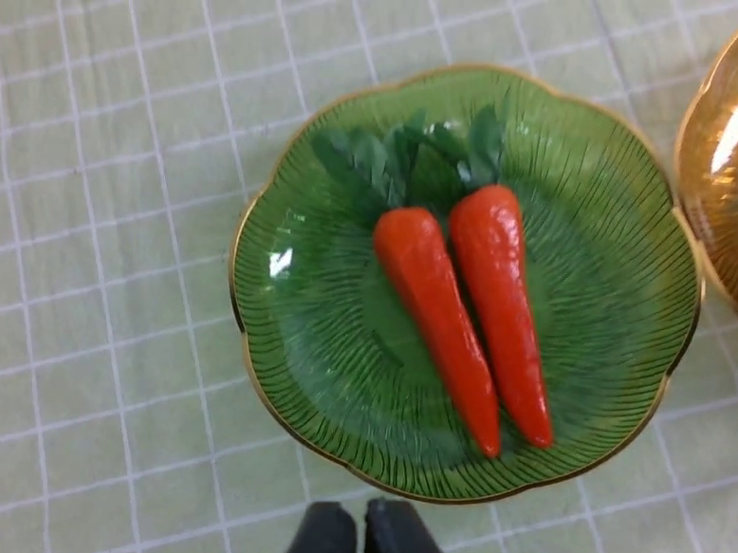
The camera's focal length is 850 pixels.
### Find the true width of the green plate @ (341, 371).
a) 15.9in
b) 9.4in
b

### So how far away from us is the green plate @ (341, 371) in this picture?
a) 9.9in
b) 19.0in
b

